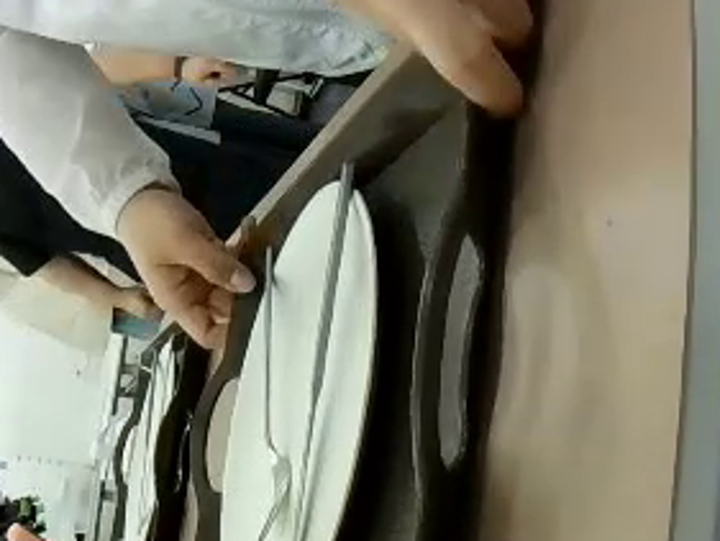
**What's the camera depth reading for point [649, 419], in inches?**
9.7 inches.

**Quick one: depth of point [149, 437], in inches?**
41.8 inches.

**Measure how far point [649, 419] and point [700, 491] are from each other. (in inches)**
1.0 inches.

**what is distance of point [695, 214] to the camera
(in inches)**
9.8 inches.

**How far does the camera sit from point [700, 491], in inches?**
9.0 inches.

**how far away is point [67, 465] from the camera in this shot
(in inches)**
173.9 inches.

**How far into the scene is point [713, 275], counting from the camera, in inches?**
9.6 inches.

